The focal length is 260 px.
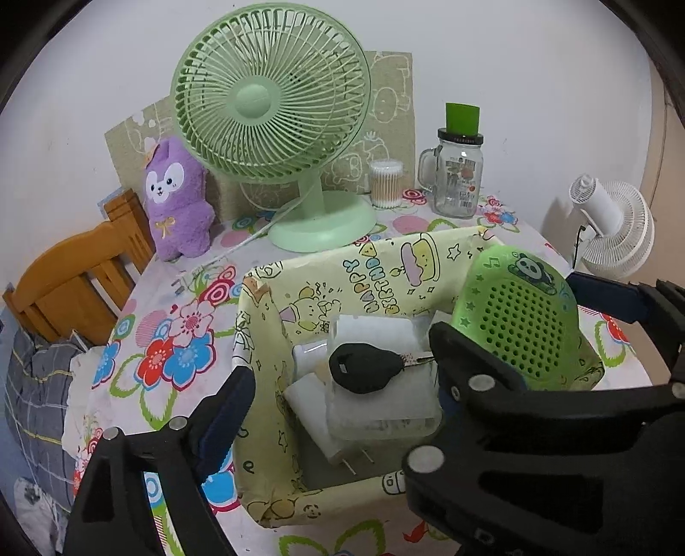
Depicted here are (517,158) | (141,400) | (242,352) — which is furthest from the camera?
(517,158)

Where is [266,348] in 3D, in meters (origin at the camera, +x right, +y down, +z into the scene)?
(-0.052, 0.033, 0.166)

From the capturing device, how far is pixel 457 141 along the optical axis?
0.302 meters

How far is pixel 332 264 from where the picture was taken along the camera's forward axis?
0.618 feet

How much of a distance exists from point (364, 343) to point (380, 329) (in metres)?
0.016

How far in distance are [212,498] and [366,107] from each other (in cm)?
38.3

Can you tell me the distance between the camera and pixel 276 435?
130 mm

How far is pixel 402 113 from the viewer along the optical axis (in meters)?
0.383

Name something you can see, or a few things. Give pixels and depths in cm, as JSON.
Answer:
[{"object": "fabric basket", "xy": [385, 274], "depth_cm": 20.2}]

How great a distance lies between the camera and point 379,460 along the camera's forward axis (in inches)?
6.36

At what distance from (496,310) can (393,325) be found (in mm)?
72

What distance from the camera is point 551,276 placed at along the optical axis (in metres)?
0.117

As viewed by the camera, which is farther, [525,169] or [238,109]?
[525,169]

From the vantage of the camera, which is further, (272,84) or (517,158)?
(517,158)

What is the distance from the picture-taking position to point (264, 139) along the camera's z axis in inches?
8.42

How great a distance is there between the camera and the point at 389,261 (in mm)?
196

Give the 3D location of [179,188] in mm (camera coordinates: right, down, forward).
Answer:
(-262, -175, 331)

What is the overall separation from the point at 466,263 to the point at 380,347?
0.386ft
